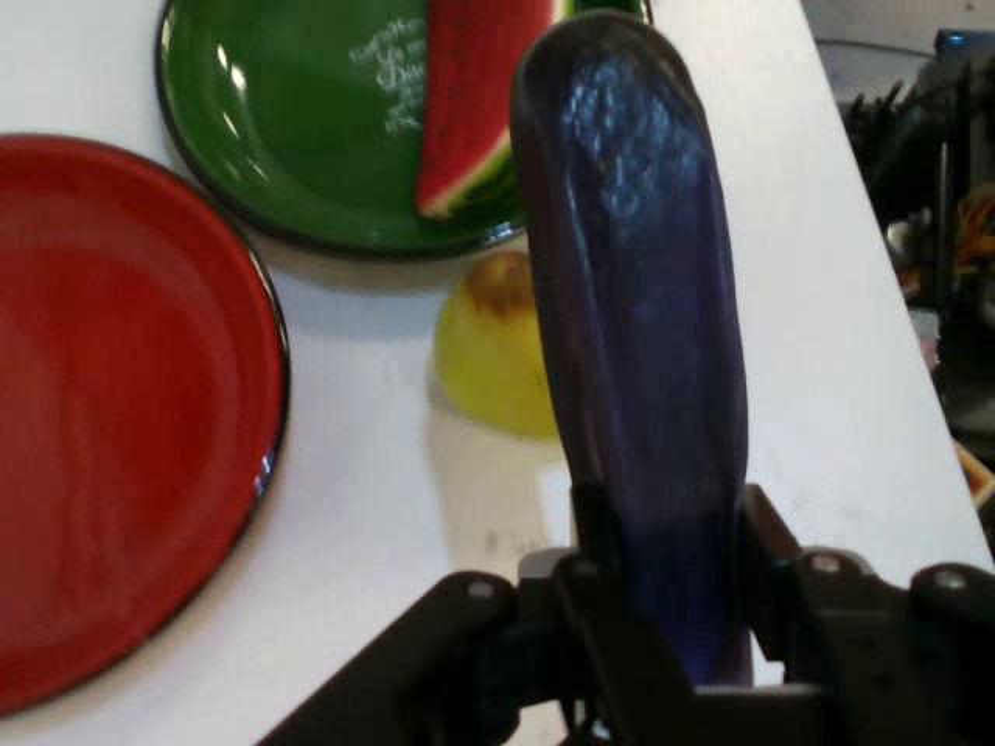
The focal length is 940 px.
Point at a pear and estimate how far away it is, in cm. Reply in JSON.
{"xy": [490, 350], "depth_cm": 33.2}
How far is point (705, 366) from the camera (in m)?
0.16
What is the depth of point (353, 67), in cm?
45.0
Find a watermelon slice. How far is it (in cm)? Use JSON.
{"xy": [465, 109], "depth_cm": 41.4}
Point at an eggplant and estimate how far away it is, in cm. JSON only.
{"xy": [636, 313], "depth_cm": 15.9}
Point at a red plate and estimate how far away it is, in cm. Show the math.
Position in the image: (125, 404)
Edge pixels: (144, 159), (144, 641)
Size in the image = 641 - 159 = 482 px
Physical size: about 19.8 cm
Depth = focal length * physical size / size in the image = 940 * 19.8 / 482 = 38.6 cm
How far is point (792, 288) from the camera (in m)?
0.41
